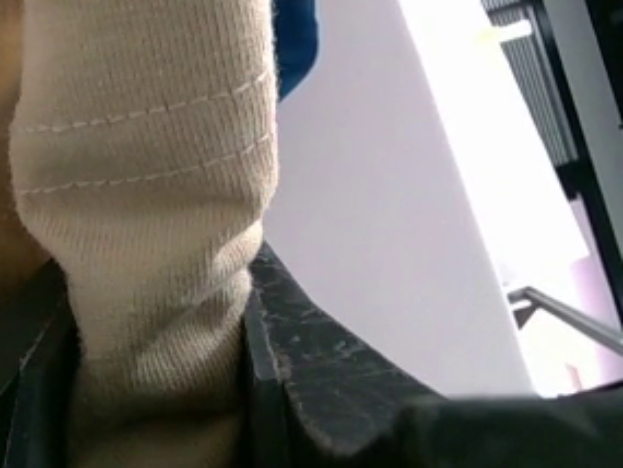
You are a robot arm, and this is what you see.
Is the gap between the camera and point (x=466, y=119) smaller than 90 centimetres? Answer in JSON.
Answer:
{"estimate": false}
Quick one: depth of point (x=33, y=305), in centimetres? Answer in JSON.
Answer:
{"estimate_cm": 10.4}
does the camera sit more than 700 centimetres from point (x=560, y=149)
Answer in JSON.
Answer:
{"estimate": false}
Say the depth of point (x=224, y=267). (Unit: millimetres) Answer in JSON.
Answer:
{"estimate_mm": 96}
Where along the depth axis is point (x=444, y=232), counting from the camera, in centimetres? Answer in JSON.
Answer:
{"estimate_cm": 87.1}
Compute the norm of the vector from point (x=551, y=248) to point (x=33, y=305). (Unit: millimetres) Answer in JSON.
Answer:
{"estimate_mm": 2215}
